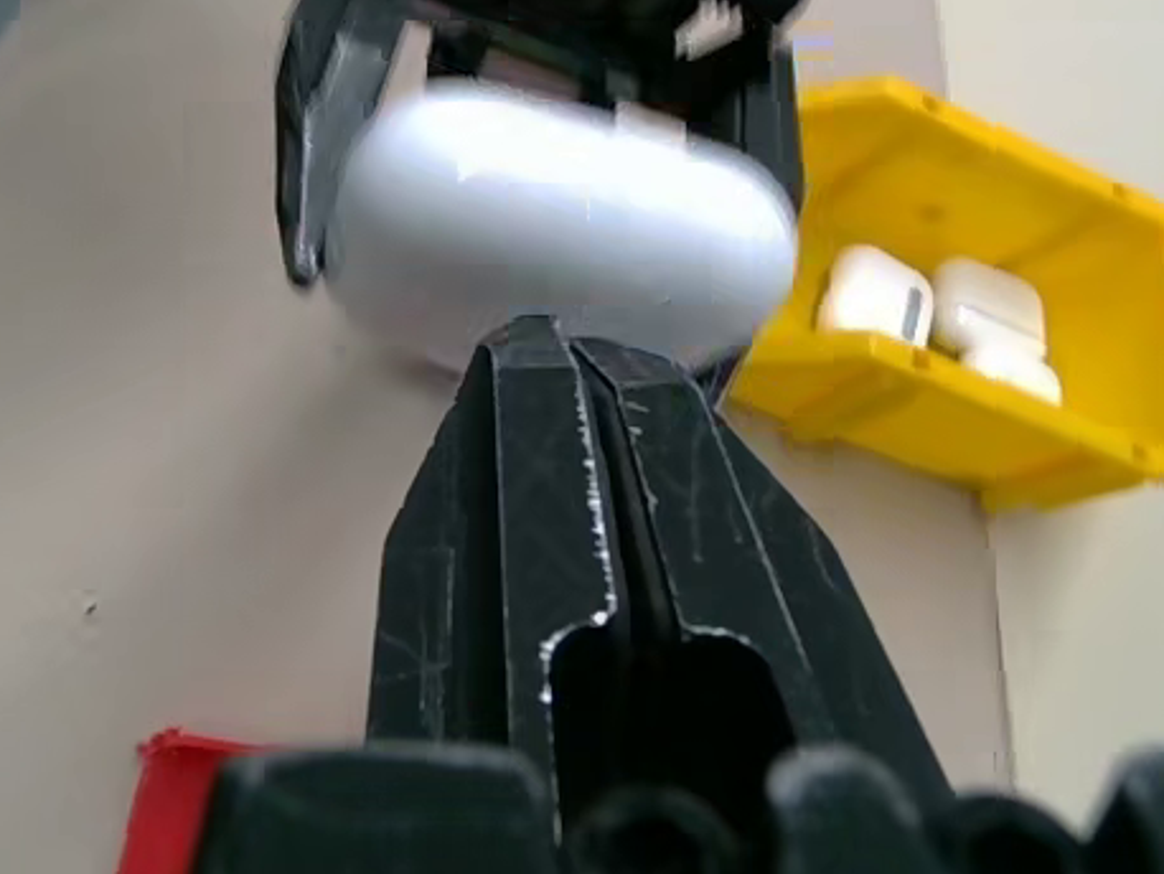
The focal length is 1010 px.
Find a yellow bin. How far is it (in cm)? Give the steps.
Pixel: (918, 179)
Endpoints: (944, 475), (1057, 156)
Span in pixels = √((1057 - 944)² + (475 - 156)²) = 338 px
Real span ≈ 12.3 cm
Depth = focal length × real span / span in pixels = 1010 × 12.3 / 338 = 36.8 cm
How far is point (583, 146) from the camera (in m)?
0.12
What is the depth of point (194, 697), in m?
0.28
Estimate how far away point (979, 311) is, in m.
0.38
